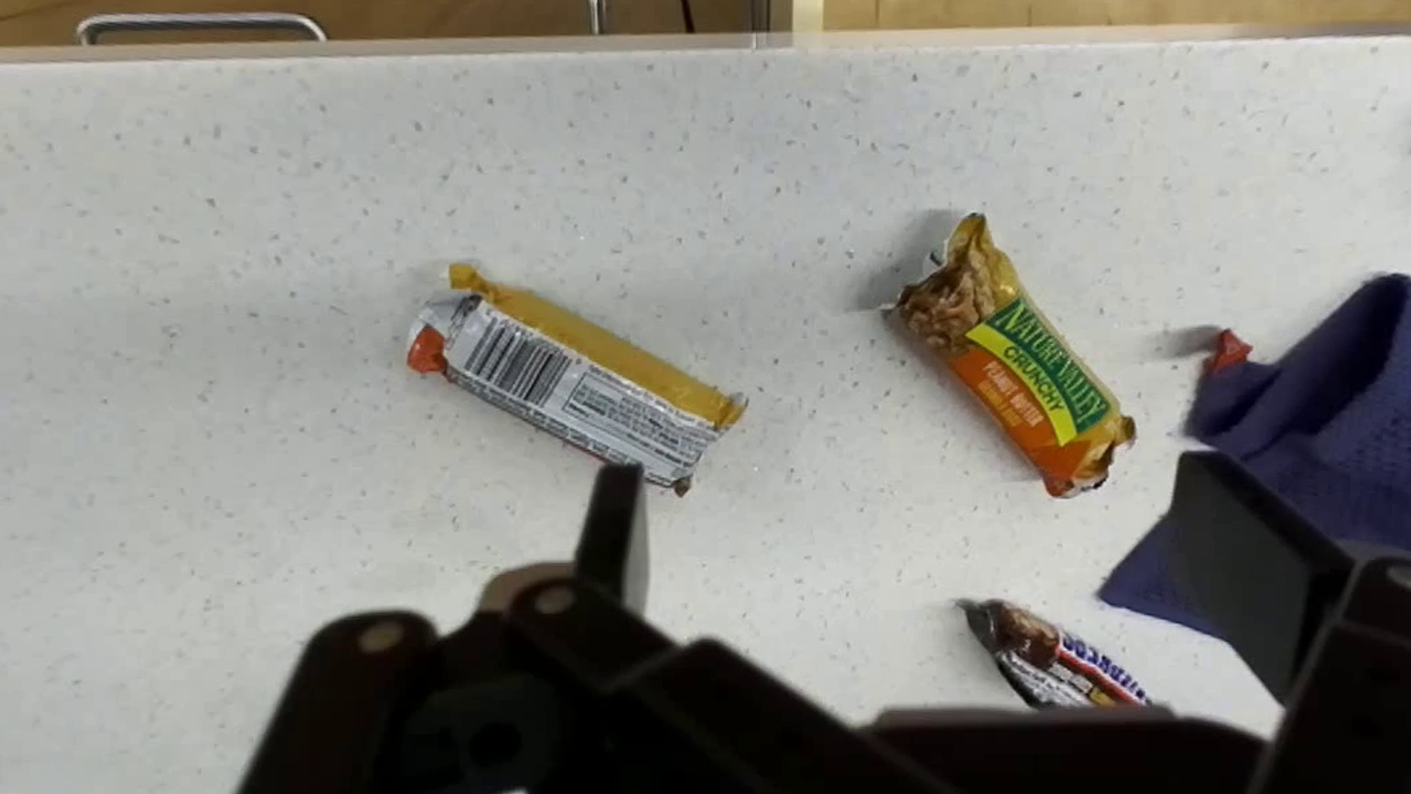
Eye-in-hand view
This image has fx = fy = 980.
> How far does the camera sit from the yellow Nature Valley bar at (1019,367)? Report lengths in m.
0.361 m
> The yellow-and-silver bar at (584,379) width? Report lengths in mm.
43 mm
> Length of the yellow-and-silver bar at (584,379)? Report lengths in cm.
11.7 cm
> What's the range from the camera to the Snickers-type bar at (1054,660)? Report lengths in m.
0.434 m
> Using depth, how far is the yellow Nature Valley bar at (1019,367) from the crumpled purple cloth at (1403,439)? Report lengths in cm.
15.0 cm
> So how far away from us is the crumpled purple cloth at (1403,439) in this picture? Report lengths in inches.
14.6 in
